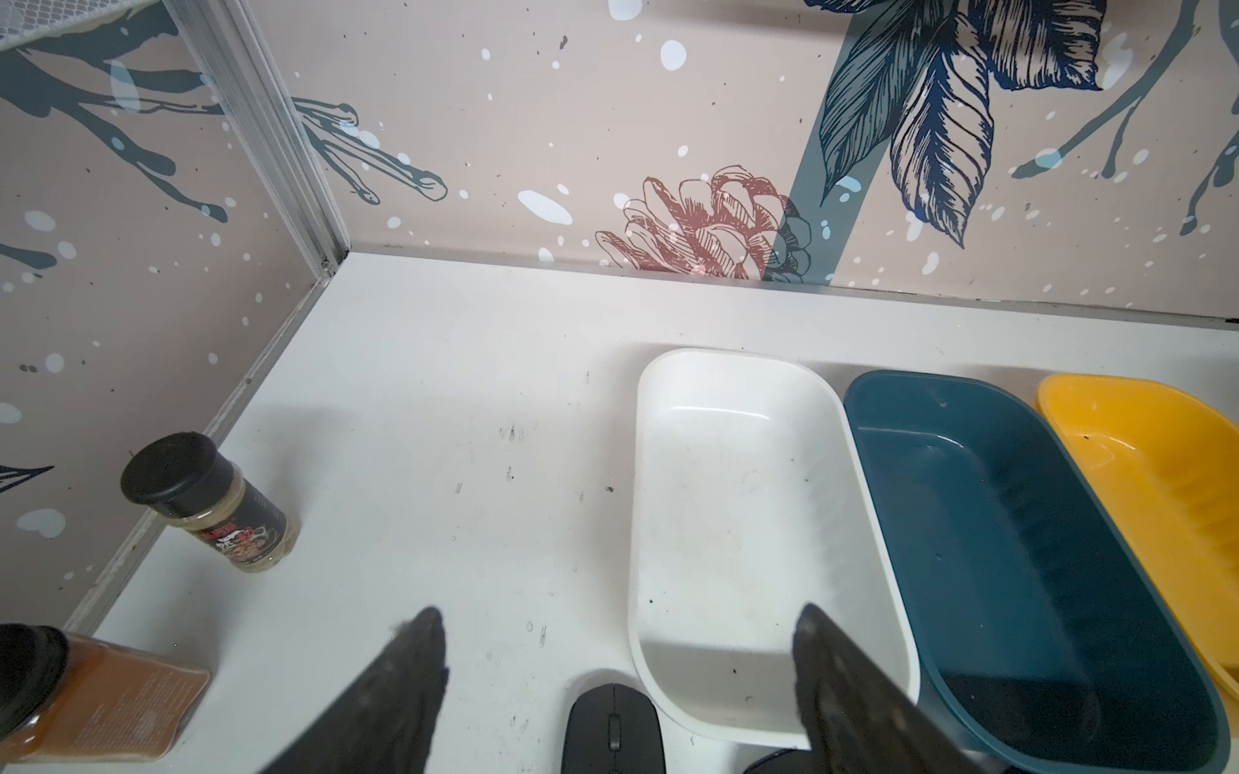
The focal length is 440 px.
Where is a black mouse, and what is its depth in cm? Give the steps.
Position in the image: (613, 737)
Endpoints: (566, 728), (660, 728)
Span in the image = 660 - 566 = 94 px
True span ≈ 5.4 cm
Depth = focal length × true span / span in the image = 440 × 5.4 / 94 = 25.3 cm
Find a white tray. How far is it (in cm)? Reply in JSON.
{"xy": [755, 522], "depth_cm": 34.4}
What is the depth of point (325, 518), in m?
0.33
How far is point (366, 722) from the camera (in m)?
0.07
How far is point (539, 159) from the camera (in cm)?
47.7
